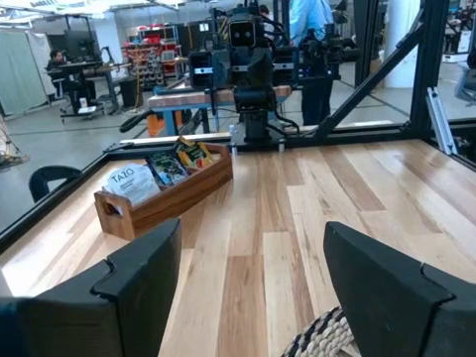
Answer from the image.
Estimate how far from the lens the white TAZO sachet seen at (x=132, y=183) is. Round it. roughly 0.46 metres
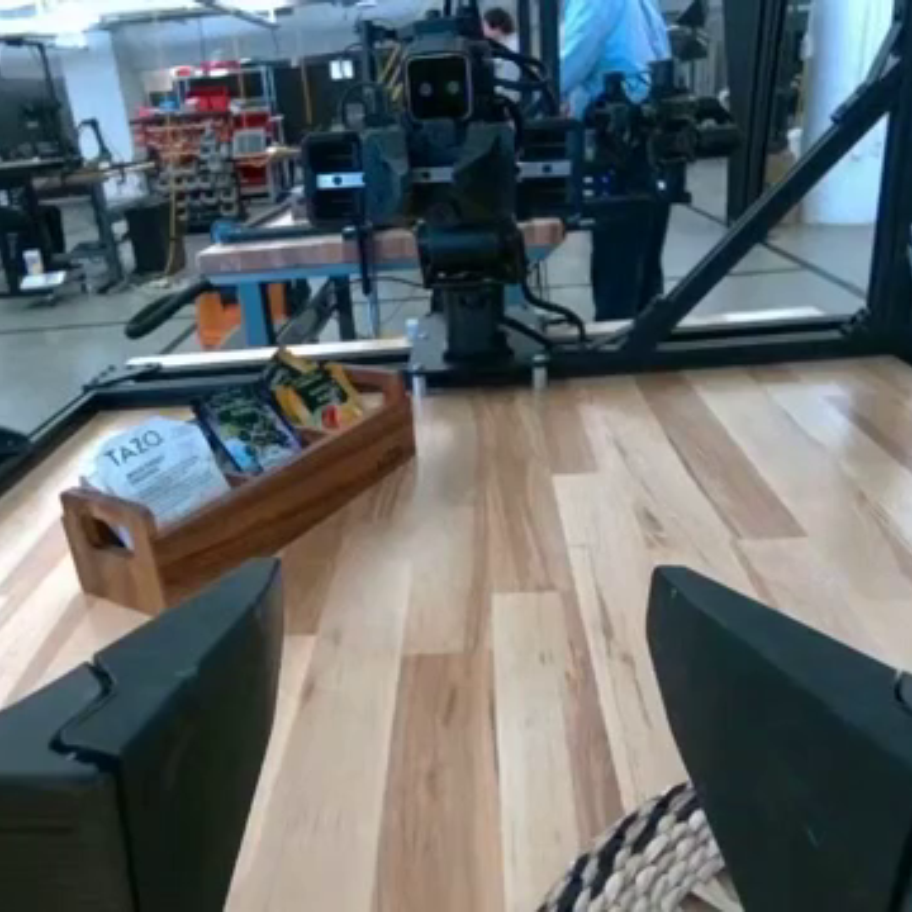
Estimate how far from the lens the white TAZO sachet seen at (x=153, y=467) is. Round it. roughly 0.46 metres
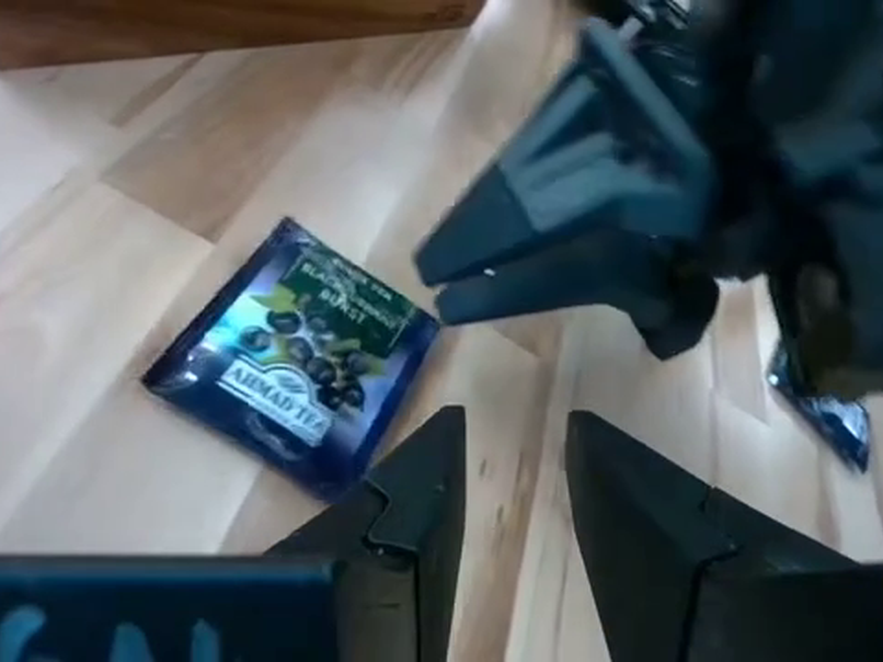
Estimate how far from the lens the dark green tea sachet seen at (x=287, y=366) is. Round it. roughly 0.18 metres
